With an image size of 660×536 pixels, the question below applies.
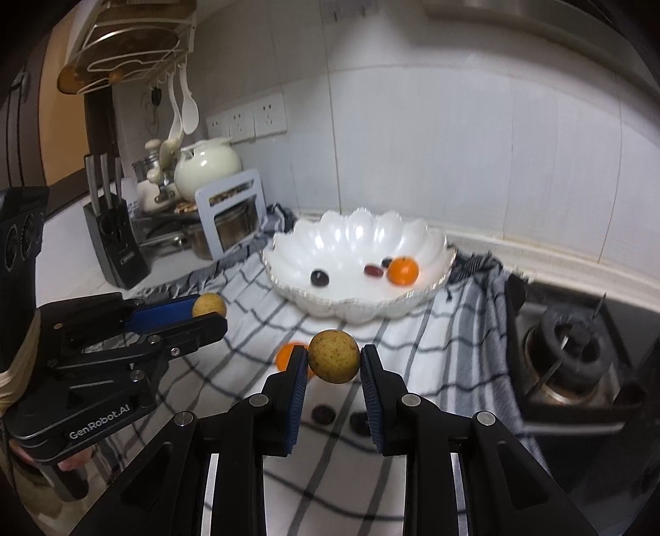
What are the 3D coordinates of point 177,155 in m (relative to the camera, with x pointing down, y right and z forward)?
(-0.283, -0.344, 0.430)

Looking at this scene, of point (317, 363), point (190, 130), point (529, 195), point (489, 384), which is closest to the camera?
point (317, 363)

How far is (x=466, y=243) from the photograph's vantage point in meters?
0.43

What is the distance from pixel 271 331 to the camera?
1.069 feet

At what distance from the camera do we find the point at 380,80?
339mm

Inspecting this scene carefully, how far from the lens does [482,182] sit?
370mm

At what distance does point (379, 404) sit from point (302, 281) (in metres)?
0.33

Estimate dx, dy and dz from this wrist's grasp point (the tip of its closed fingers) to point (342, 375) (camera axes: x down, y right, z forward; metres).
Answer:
(0.007, 0.003, -0.015)

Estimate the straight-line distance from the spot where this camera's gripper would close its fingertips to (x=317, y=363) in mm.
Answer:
17

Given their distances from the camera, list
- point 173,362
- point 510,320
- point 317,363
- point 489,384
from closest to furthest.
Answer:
point 317,363 → point 489,384 → point 510,320 → point 173,362

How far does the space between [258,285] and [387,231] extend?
255 mm

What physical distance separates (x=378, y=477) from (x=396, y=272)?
274mm

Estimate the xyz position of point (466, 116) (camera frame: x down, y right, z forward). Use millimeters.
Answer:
(-282, 224, 316)

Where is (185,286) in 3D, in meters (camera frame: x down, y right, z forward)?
(0.006, -0.280, 0.423)

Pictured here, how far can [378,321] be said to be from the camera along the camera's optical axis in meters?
0.33

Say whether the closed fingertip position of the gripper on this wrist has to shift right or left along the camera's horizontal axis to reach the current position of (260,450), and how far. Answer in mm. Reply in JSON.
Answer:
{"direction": "left", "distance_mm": 24}

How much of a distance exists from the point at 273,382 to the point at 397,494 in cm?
16.5

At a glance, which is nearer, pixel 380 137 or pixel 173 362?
pixel 173 362

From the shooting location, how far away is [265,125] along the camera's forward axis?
0.47 m

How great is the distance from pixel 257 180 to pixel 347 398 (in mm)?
489

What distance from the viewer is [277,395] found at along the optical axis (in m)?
0.08

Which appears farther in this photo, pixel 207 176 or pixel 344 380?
pixel 207 176

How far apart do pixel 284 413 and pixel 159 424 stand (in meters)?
0.25

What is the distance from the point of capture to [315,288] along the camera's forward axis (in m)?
0.39

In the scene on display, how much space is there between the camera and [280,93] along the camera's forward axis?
415 millimetres

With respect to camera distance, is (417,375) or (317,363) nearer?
(317,363)

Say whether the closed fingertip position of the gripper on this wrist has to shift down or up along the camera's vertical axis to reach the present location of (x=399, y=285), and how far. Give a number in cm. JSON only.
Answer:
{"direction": "up", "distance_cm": 3.3}
